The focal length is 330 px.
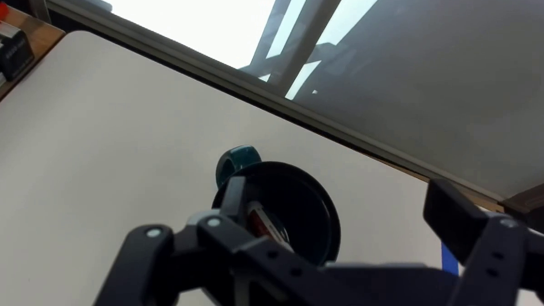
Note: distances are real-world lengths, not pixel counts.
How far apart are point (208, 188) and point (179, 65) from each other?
114.2 centimetres

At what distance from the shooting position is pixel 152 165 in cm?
33.3

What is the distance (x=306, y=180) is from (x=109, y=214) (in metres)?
0.18

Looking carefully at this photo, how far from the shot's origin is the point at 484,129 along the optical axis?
123.5 centimetres

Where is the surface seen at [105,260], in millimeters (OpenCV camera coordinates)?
(-140, 90, 281)

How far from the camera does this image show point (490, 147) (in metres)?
1.31

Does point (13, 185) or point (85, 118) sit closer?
point (13, 185)

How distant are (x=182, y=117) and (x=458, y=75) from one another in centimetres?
102.0

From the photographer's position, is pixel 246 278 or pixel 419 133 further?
pixel 419 133

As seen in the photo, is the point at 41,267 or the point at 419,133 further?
the point at 419,133

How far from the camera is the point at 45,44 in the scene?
1.172 ft

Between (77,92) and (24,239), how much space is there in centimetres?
15.1

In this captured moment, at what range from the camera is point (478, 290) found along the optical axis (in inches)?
3.00

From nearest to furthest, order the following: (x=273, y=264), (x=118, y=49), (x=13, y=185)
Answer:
1. (x=273, y=264)
2. (x=13, y=185)
3. (x=118, y=49)

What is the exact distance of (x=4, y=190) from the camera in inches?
11.06

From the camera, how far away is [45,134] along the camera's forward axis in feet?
1.03

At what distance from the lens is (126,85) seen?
0.36 meters

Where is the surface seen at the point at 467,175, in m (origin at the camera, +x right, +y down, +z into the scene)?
(0.859, 0.099, 1.478)

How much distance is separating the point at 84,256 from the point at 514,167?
157.7 centimetres

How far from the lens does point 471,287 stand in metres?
0.08

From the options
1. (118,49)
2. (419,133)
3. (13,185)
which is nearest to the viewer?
(13,185)

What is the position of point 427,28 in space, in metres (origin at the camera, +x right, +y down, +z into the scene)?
(0.457, -0.367, 0.983)

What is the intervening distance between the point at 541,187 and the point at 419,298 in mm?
1713
